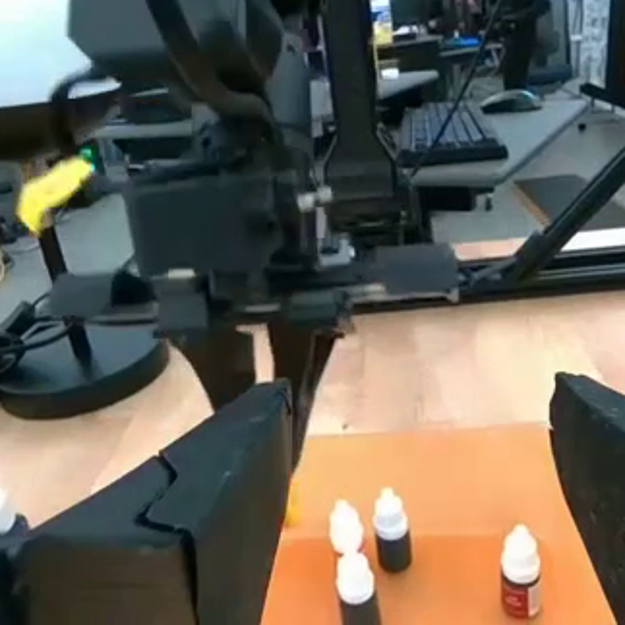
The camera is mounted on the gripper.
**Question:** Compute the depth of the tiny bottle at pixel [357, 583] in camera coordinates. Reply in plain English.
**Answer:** The camera is separated from the tiny bottle at pixel [357, 583] by 0.29 m.

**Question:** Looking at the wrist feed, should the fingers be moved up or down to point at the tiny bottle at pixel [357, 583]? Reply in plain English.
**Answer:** Going by the hand-eye camera, the hand must shift toward the tiny bottle at pixel [357, 583] down.

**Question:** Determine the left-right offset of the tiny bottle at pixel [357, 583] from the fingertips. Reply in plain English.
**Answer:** Relative to the jaws, the side-to-side position of the tiny bottle at pixel [357, 583] is 0.01 m to the left.

